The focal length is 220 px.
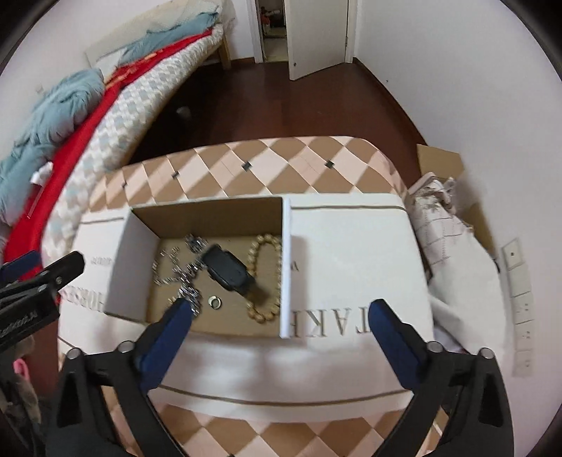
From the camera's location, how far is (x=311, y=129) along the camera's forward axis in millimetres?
1015

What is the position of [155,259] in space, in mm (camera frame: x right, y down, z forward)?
(-162, 26, 250)

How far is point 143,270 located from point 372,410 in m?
0.306

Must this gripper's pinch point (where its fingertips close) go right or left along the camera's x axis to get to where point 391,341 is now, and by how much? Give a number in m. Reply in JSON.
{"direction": "right", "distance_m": 0.050}

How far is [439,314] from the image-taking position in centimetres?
45.2

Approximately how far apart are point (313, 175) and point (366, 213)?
0.090 metres

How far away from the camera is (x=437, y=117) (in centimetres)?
69.9

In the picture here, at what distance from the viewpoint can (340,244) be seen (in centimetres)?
24.5

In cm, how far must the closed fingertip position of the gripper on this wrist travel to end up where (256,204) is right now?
10.4

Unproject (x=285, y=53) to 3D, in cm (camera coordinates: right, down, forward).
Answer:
(5.9, -198.7, 169.1)

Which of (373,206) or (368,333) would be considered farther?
(373,206)

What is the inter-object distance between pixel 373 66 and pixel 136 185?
1.845 metres

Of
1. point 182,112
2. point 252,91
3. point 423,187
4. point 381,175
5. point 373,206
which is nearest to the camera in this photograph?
point 373,206

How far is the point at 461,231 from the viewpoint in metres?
0.508

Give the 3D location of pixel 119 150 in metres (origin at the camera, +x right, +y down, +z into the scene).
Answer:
(-0.437, -0.243, 0.436)

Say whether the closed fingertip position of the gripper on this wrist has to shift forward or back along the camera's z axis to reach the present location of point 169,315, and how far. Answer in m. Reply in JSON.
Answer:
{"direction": "back", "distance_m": 0.040}

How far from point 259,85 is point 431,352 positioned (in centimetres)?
173.0

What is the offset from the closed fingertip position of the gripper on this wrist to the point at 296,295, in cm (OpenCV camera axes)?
(1.7, 2.2, 9.4)

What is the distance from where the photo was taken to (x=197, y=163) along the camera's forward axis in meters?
0.320

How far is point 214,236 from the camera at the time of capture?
25.8 cm

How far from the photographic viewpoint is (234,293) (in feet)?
0.745

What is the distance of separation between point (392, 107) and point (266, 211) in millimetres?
1431

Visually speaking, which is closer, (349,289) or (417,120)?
(349,289)

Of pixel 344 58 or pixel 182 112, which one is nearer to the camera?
pixel 182 112

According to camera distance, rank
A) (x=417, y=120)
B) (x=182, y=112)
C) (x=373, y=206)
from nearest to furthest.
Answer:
(x=373, y=206) < (x=417, y=120) < (x=182, y=112)

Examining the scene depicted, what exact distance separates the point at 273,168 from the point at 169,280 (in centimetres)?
20.6

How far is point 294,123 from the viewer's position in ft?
3.422
